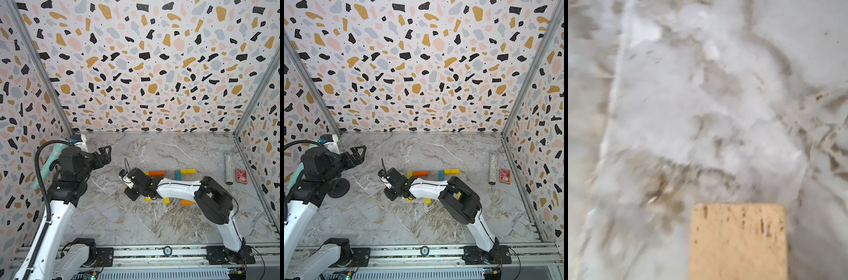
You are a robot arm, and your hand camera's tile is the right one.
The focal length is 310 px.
depth from camera for the spot at pixel (810, 129)
a: 21.4 cm
b: 14.1 cm
c: 9.3 cm

b

How far does the beige plank seen at (738, 265) lie from the point of view of this shot?
a: 9.0 cm
b: 43.6 cm
c: 19.9 cm

a

Is it the spot at pixel (764, 171) or the spot at pixel (758, 226) that's farther from the camera?
a: the spot at pixel (764, 171)
b: the spot at pixel (758, 226)

a

Report the depth value at the spot at pixel (594, 91).
a: 10.9 cm
b: 16.8 cm

b

From where this photo was taken, how far away is the spot at pixel (682, 164)?
a: 131.9 cm
b: 14.8 cm
c: 30.7 cm
d: 63.6 cm

b

Tell me the distance between the spot at pixel (758, 226) and the spot at pixel (601, 260).
a: 8.3 cm
b: 5.9 cm
c: 11.7 cm

a

